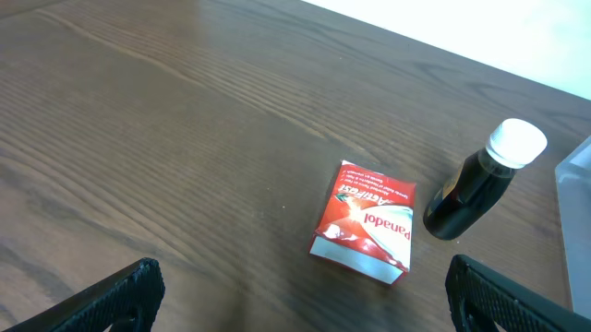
<question>Locate the red packet relative to the gripper fingertips. Express the answer as x, y, z in mm on the camera axes x right, y down, z forward.</question>
<answer>50, 14, 126</answer>
